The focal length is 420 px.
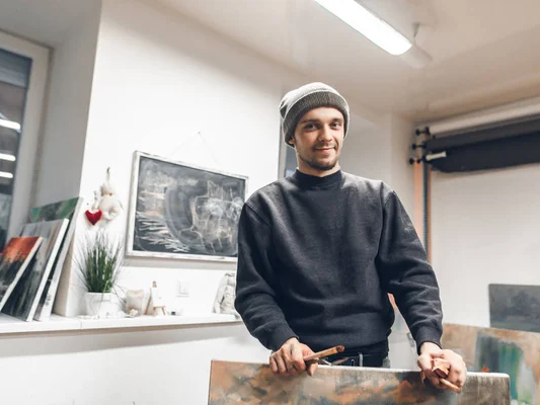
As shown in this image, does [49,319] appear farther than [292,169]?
No

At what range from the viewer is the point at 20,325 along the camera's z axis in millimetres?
1400

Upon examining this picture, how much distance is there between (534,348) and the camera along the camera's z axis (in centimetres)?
253

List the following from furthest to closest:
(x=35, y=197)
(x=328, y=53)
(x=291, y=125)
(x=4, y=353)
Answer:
(x=328, y=53) > (x=35, y=197) > (x=4, y=353) > (x=291, y=125)

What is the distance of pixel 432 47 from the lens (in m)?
2.30

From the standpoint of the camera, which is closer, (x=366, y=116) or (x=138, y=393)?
(x=138, y=393)

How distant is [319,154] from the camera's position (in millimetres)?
1001

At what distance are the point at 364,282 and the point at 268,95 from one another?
173 centimetres

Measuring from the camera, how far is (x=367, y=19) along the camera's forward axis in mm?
1867

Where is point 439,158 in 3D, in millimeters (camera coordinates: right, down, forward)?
(1310, -341, 3215)

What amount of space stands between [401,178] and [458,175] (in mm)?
428

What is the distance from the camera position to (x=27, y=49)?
208 centimetres

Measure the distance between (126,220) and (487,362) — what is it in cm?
239

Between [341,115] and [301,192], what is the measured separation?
0.22 meters

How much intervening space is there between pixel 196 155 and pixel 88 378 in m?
1.07

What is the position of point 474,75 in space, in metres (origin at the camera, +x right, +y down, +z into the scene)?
(1.30, -0.81, 2.63)

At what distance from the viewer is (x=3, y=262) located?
5.56 ft

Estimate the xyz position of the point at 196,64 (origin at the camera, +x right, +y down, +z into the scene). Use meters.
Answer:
(-0.38, -0.70, 2.13)

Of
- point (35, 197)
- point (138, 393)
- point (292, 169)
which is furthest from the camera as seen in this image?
point (292, 169)

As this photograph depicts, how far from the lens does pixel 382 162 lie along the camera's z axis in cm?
321

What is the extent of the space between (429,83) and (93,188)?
219 centimetres

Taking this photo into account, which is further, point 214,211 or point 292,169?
point 292,169

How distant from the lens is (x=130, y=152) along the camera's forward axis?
6.01ft
